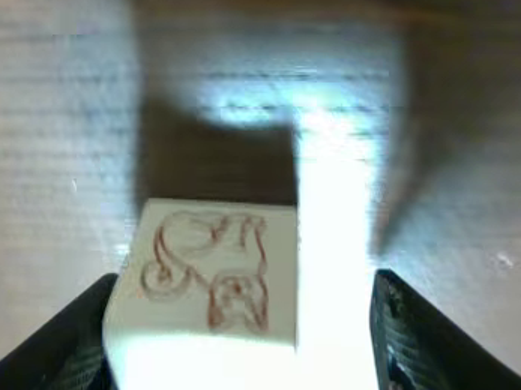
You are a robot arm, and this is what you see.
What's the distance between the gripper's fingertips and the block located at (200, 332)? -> Around 23 mm.
